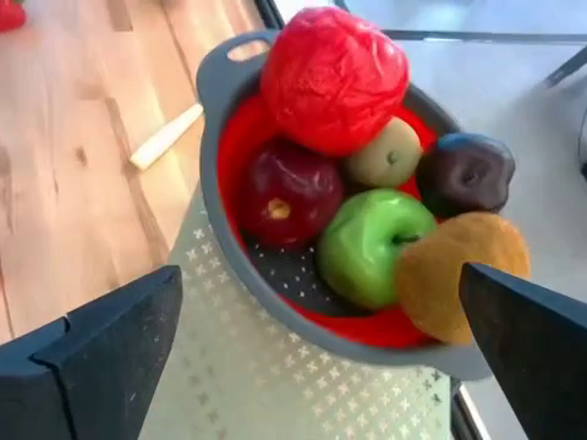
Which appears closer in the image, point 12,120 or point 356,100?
point 356,100

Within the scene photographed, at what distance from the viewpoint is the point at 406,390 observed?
276mm

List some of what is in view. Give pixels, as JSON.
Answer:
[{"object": "grey-and-red colander", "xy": [225, 183]}]

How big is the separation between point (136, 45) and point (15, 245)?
10.71 inches

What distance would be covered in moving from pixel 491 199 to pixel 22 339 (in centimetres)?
23.2

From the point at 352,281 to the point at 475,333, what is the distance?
0.439ft

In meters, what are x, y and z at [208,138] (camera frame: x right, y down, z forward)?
(-0.043, -0.041, 0.203)

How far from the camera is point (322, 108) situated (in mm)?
195

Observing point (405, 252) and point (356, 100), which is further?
point (405, 252)

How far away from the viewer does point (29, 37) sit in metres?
0.43

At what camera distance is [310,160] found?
0.22 m

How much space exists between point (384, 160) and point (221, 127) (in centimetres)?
10.0

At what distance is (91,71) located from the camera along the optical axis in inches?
17.31

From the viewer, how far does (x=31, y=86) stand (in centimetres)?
40.8

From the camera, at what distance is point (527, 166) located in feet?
6.97

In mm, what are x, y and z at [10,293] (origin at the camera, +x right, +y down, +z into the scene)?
(-235, 62, 329)

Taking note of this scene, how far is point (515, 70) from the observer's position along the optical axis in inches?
97.55
